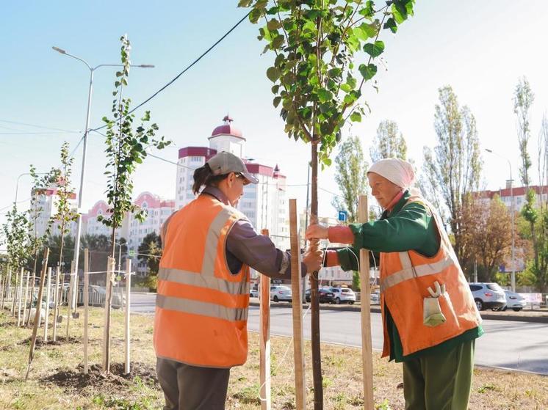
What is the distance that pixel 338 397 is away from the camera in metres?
5.46

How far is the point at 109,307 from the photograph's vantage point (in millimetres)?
6871

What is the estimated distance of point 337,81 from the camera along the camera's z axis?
3383 millimetres

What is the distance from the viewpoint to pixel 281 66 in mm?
3293

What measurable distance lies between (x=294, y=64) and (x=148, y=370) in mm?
5229

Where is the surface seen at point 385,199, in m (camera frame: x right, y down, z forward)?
(0.70, -0.03, 3.07)

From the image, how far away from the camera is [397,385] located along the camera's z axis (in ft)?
20.3

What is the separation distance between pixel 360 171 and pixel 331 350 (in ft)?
89.2

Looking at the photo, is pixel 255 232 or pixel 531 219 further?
pixel 531 219

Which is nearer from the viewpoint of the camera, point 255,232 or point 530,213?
point 255,232

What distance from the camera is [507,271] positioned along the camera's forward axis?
6247cm

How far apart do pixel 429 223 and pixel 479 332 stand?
690 millimetres

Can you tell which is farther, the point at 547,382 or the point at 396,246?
the point at 547,382

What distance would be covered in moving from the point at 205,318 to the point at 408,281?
116 cm

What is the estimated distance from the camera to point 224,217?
2484mm

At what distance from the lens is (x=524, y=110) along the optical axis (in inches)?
1287

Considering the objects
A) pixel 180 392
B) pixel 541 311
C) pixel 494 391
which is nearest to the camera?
pixel 180 392

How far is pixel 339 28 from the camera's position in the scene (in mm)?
3312

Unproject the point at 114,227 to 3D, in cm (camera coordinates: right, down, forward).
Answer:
(-243, 34, 741)

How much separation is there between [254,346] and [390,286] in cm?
793

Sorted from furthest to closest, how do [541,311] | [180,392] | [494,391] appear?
[541,311] > [494,391] > [180,392]

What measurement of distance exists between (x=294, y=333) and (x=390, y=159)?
122 cm

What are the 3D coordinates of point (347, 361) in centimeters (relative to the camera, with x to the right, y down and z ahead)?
(125, 268, 834)
